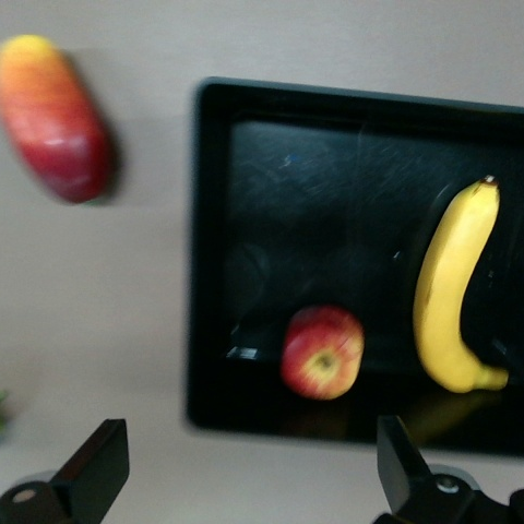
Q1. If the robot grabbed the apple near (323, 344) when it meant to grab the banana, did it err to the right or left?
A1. Left

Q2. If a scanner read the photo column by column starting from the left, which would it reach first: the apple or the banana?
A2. The apple

